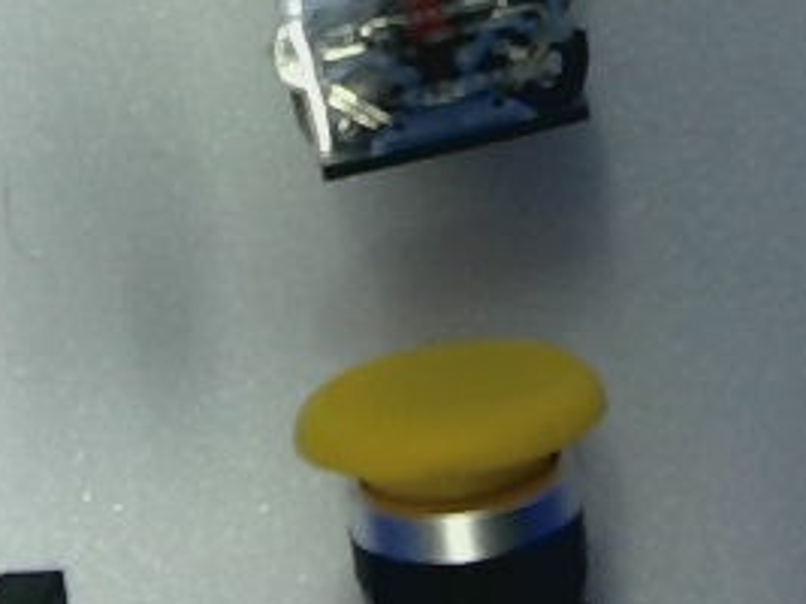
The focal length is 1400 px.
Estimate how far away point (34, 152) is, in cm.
19.4
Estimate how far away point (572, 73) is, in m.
0.17
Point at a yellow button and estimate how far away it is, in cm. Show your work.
Location: (442, 424)
Opposite edges: (297, 424), (593, 424)
Apparent size = 593 - 297 = 296 px
True size ~ 3.7 cm
Depth = focal length * true size / apparent size = 1400 * 3.7 / 296 = 17.5 cm
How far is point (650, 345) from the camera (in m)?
0.20
